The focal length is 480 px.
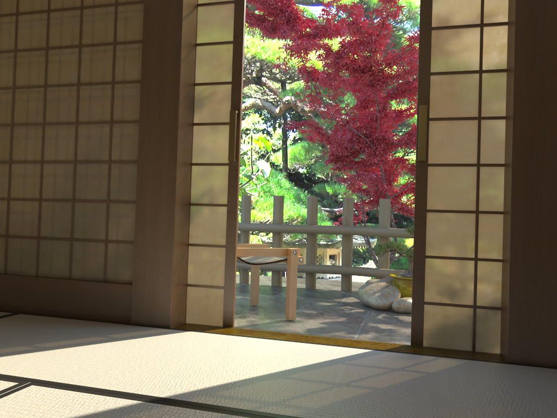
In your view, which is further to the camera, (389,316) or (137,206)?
(389,316)

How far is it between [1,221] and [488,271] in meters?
3.06

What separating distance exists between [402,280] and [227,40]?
266 cm

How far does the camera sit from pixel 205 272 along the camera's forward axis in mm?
2961

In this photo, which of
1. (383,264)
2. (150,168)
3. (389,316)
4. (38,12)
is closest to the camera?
(150,168)

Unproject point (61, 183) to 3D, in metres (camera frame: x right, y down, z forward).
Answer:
(-1.40, -0.17, 3.12)

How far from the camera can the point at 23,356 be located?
213 cm

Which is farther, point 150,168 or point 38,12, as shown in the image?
point 38,12

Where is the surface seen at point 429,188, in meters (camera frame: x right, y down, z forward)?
(0.82, -0.11, 2.63)

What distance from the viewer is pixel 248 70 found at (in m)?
8.95

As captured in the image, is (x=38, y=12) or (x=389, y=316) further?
(x=389, y=316)

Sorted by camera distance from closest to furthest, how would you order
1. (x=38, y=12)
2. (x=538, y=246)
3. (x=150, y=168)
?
(x=538, y=246) < (x=150, y=168) < (x=38, y=12)

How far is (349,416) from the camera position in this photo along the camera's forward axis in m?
1.60

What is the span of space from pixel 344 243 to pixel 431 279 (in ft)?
8.84

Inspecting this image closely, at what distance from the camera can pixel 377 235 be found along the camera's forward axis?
16.8 feet

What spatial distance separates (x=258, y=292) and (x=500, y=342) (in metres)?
2.13

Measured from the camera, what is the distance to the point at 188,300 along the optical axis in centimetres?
298

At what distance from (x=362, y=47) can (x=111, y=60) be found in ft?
8.78

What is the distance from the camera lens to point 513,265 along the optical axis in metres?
2.32

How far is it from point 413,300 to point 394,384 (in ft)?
2.51

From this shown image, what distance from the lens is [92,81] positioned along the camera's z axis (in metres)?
3.09

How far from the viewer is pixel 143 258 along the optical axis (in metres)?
2.85

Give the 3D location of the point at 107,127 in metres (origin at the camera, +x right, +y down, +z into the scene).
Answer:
(-1.08, -0.52, 3.05)
